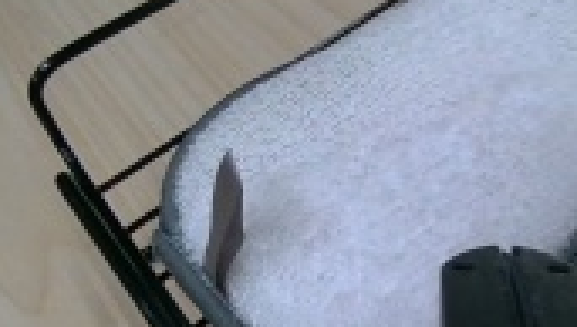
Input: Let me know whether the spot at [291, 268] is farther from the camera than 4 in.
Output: Yes
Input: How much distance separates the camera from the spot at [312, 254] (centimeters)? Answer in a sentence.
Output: In this image, the depth of the spot at [312, 254] is roughly 15 cm.
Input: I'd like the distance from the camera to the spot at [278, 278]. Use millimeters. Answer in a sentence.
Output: In this image, the depth of the spot at [278, 278] is roughly 146 mm.
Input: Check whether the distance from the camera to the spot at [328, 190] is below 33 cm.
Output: Yes
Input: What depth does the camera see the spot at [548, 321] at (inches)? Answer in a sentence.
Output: The spot at [548, 321] appears at a camera distance of 3 in.
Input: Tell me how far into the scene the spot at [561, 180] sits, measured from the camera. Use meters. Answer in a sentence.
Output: The spot at [561, 180] sits 0.14 m from the camera.
